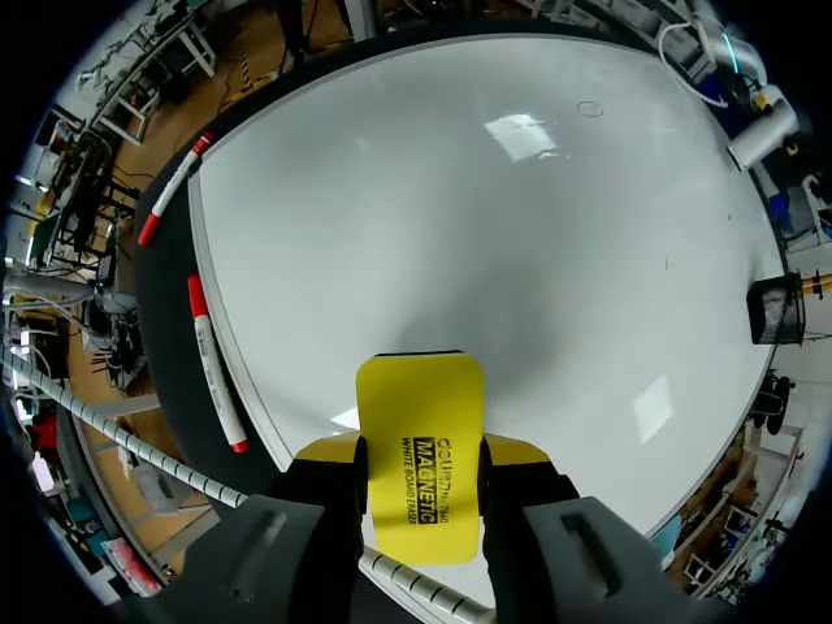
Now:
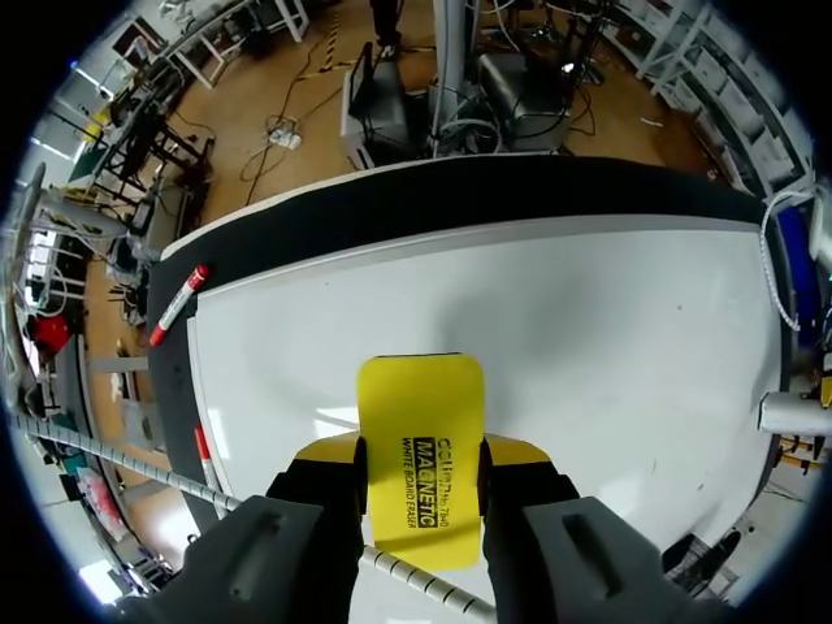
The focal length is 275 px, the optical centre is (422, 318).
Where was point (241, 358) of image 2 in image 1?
[257, 157]
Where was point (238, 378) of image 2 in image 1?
[254, 174]
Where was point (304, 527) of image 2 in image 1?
on the gripper
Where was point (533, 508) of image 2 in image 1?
on the gripper
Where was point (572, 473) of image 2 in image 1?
[608, 156]
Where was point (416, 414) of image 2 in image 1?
moved
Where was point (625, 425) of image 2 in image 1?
[619, 127]
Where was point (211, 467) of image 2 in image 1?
[207, 324]
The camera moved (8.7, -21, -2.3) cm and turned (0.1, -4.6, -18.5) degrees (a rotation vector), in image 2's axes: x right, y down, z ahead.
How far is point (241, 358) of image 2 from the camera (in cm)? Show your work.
Same point in image 1: (257, 157)
Lens distortion: too large to triangulate
Depth by eye ≈ 20.6 cm
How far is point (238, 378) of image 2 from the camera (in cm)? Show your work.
Same point in image 1: (254, 174)
Lens distortion: too large to triangulate
Depth by eye ≈ 20.5 cm
